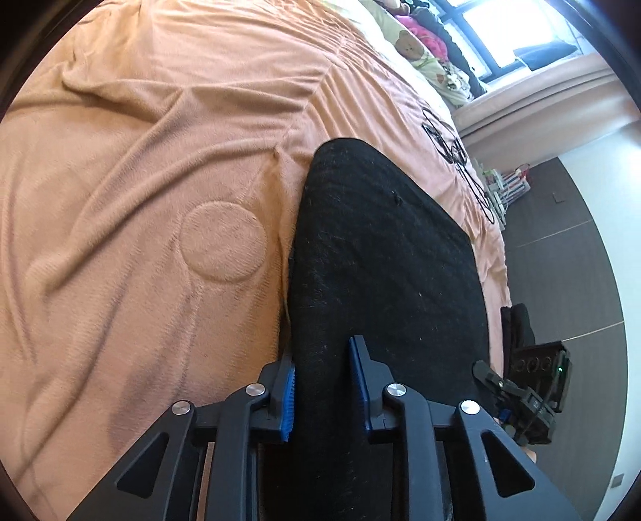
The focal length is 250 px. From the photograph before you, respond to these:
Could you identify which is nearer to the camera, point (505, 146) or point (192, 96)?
point (192, 96)

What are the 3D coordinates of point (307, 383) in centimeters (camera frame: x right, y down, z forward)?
(-0.7, 4.6, 10.0)

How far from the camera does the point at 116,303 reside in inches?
3.50

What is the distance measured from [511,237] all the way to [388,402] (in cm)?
194.9

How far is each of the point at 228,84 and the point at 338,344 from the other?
0.24 m

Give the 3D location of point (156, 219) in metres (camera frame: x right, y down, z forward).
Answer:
(-0.092, -0.031, 0.112)

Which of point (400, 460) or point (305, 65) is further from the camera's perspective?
point (305, 65)

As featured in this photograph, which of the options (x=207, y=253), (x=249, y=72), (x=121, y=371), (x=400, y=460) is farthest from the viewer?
(x=249, y=72)

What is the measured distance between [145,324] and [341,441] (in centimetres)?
11.1

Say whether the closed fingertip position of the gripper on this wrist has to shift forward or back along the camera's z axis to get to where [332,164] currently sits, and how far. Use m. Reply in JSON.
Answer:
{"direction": "forward", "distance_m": 0.031}

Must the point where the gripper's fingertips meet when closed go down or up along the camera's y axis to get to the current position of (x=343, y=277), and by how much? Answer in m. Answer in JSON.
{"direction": "up", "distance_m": 0.034}

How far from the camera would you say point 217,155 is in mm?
146

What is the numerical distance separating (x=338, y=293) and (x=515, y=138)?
1.87 metres

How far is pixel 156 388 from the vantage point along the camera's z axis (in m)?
0.09

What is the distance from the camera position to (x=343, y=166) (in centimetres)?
16.4

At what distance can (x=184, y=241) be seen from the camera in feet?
0.40

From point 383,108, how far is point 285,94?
0.22 meters

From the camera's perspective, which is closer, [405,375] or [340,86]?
[405,375]

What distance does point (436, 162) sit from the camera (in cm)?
42.6

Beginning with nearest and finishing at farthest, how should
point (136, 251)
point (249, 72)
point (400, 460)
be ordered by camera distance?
1. point (400, 460)
2. point (136, 251)
3. point (249, 72)

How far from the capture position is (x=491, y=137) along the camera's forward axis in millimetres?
1204

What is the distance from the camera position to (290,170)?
0.19 metres

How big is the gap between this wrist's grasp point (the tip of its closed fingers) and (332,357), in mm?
18

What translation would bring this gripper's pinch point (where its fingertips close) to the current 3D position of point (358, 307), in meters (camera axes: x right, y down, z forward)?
(0.019, -0.018, 0.004)

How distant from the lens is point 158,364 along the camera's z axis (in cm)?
9.6

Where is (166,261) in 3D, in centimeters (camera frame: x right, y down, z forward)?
(-8.2, -0.8, 11.2)

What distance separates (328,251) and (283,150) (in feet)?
0.37
